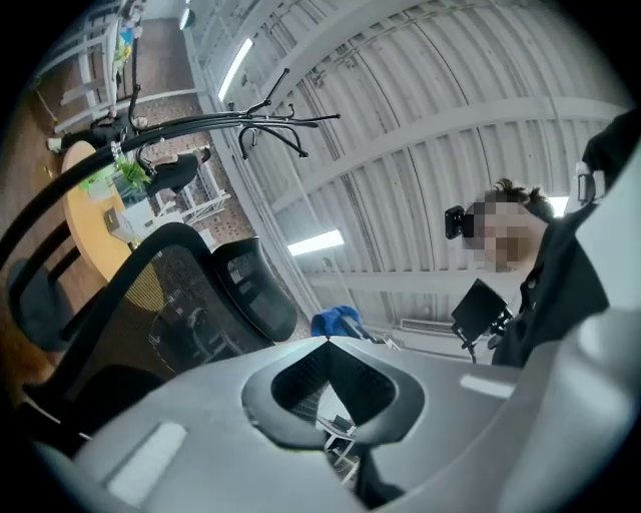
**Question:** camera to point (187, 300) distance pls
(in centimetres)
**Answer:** 24.0 centimetres

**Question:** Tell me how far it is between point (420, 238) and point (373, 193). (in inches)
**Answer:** 31.7 inches

